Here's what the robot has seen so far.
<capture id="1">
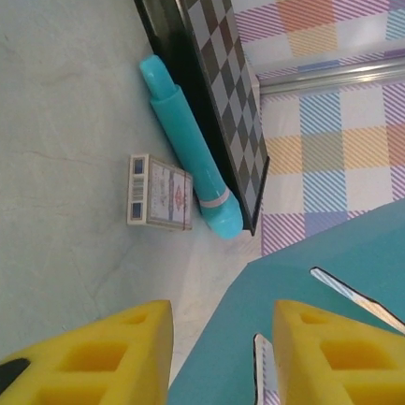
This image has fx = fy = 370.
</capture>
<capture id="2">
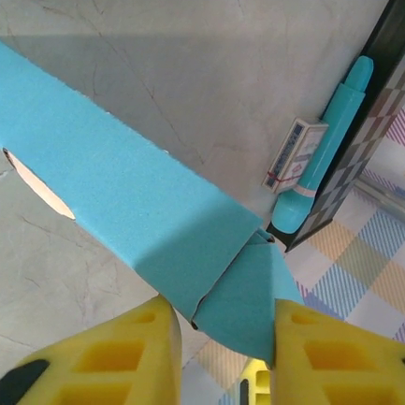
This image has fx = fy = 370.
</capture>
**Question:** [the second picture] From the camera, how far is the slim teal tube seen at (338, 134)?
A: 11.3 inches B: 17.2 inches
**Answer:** B

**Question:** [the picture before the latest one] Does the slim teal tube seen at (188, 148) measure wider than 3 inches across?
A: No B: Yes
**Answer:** A

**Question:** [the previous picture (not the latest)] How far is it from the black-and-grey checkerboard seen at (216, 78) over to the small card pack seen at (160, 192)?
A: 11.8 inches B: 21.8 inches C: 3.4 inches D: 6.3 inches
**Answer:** D

